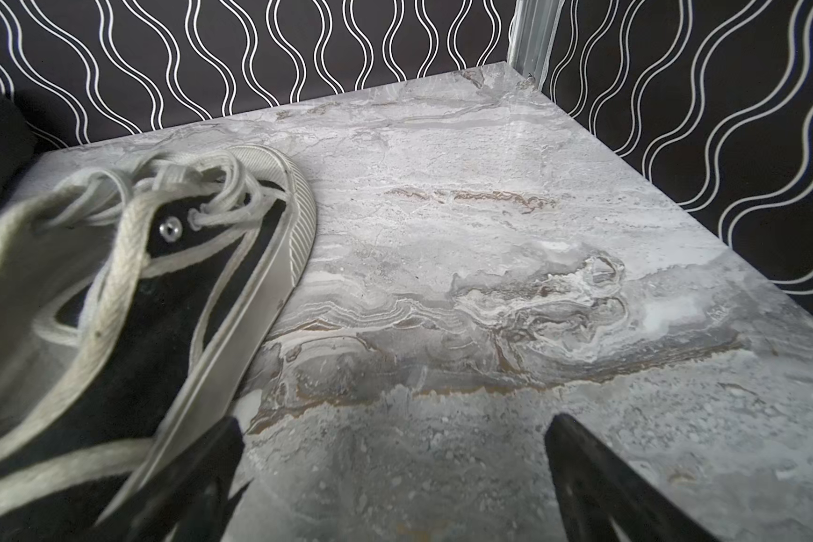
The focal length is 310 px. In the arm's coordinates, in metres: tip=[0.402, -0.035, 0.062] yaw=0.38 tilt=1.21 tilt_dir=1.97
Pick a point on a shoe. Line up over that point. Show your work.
Shoe: pixel (133, 279)
Going straight down, the gripper lands at: (406, 472)
Error right in the picture ≈ -0.093 m
Error up in the picture ≈ 0.042 m
Picture right, in the arm's axes = (cos(yaw), sin(yaw)) = (cos(0.38), sin(0.38)) = (0.929, 0.371)
Picture up, in the arm's axes = (-sin(yaw), cos(yaw)) = (-0.371, 0.929)
Move = error right × picture right + error up × picture up = -0.093 × (0.929, 0.371) + 0.042 × (-0.371, 0.929) = (-0.102, 0.005) m
New position = tip + move = (0.402, -0.035) + (-0.102, 0.005) = (0.300, -0.030) m
Distance to move = √((-0.102)² + 0.005²) = 0.102 m
Lined up before moving (within 0.02 m)? 0.102 ≥ 0.02, so no
